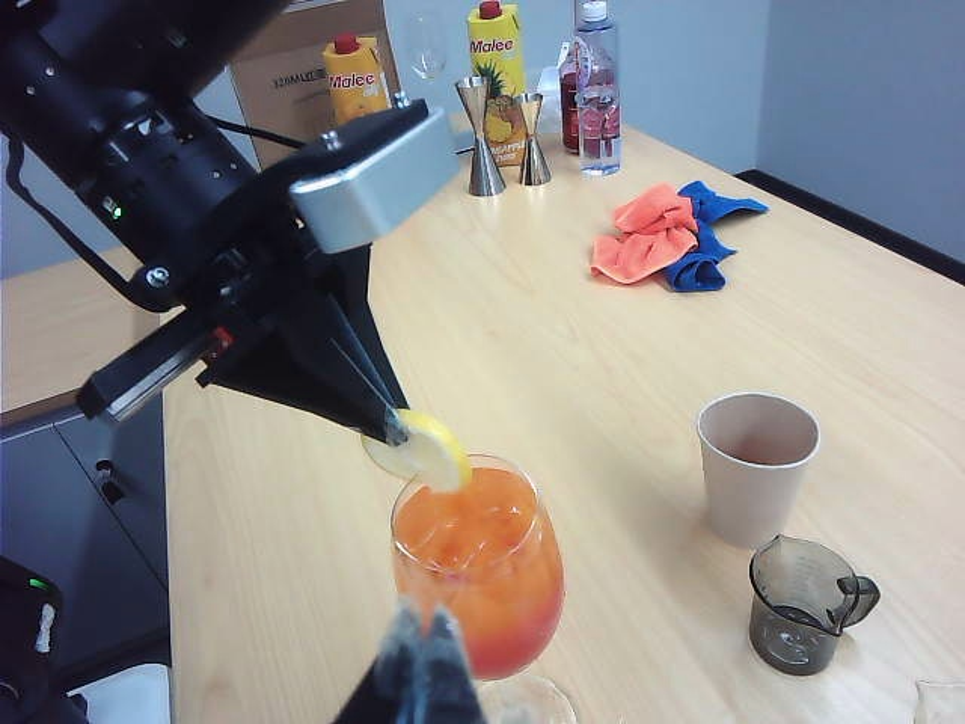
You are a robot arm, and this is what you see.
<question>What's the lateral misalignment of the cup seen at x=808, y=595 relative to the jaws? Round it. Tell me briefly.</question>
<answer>Close to 8 inches right.</answer>
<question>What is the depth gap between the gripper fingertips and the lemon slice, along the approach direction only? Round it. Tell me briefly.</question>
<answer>Estimated 7 inches.</answer>
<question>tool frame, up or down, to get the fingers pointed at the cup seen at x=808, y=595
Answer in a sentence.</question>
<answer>Move down.</answer>
